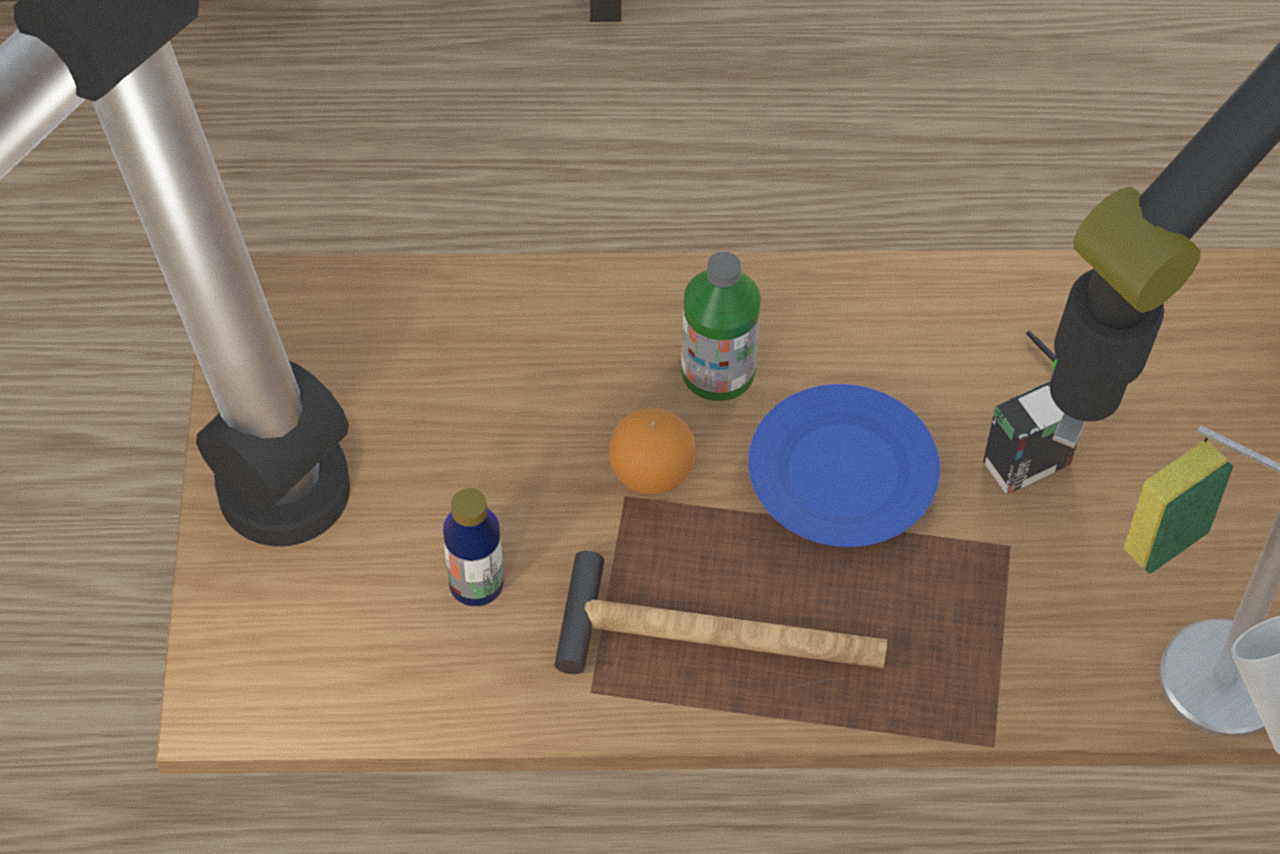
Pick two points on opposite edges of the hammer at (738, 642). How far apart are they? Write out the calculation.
Actual size ≈ 24.5 cm
Edge pixels: (565, 609), (842, 662)
Apparent size = √((842 − 565)² + (662 − 609)²) = 282 px
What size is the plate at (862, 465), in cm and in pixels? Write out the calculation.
Actual size ≈ 17.4 cm
Edge pixels: (748, 465), (939, 465)
Apparent size = 939 − 748 = 191 px
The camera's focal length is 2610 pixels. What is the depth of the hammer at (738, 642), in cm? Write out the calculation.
Distance = focal length × actual size / apparent size = 2610 × 24.5 / 282 = 226.8 cm
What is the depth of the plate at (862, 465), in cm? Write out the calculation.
Distance = focal length × actual size / apparent size = 2610 × 17.4 / 191 = 237.8 cm
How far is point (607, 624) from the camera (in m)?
2.277
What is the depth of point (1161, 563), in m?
2.059
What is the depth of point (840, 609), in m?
2.308
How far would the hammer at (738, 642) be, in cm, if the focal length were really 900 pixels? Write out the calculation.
Distance = focal length × actual size / apparent size = 900 × 24.5 / 282 = 78.2 cm
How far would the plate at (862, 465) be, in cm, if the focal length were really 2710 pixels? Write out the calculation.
Distance = focal length × actual size / apparent size = 2710 × 17.4 / 191 = 246.9 cm
